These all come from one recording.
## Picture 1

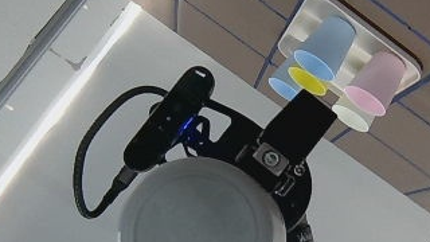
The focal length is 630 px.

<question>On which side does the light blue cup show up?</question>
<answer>Right.</answer>
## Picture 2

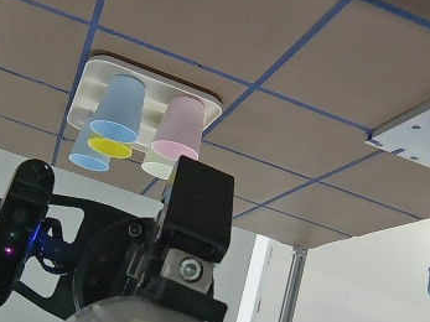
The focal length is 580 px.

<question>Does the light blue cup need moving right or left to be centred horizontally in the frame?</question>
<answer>Right.</answer>
